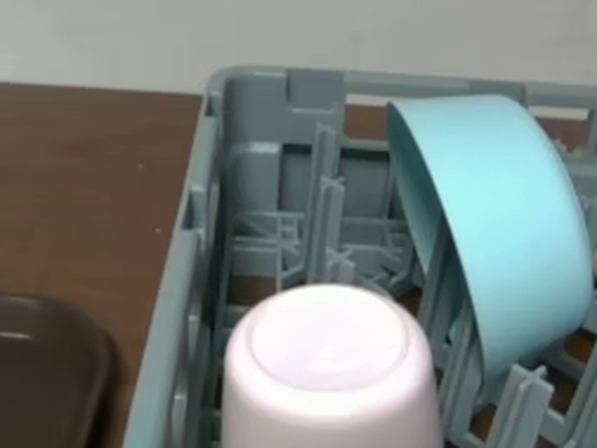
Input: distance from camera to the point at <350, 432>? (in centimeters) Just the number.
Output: 19.6
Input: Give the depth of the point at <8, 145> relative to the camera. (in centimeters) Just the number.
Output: 51.6
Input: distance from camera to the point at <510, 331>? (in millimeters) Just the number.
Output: 272
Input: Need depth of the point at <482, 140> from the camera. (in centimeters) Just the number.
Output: 27.7
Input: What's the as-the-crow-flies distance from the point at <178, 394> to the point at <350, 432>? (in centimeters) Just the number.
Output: 5.2
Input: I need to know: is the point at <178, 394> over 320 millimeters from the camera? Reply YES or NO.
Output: NO
